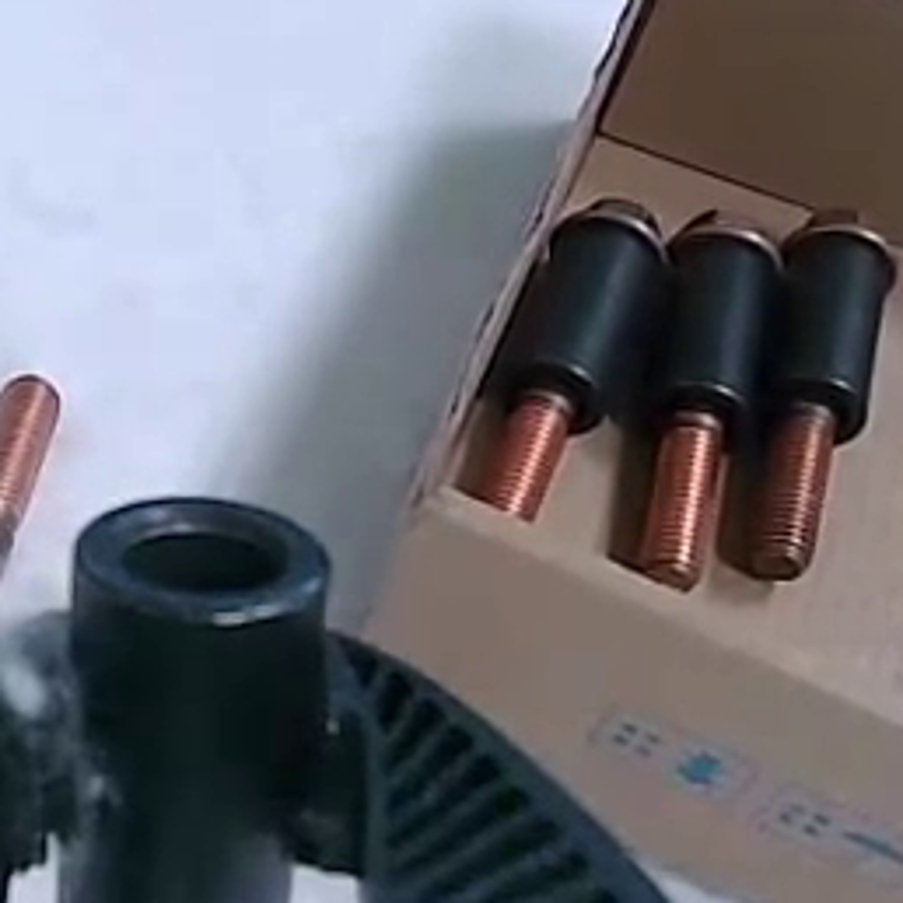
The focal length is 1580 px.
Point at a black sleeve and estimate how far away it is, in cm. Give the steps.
Position in the image: (197, 796)
Edges: (80, 746), (320, 768)
Size in pixels = √((320 − 80)² + (768 − 746)²) = 241 px
True size ≈ 1.9 cm
Distance from the camera = focal length × true size ÷ size in pixels = 1580 × 1.9 ÷ 241 = 12.5 cm
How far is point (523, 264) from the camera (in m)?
0.22
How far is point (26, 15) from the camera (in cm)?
29.3
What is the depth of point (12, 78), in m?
0.28
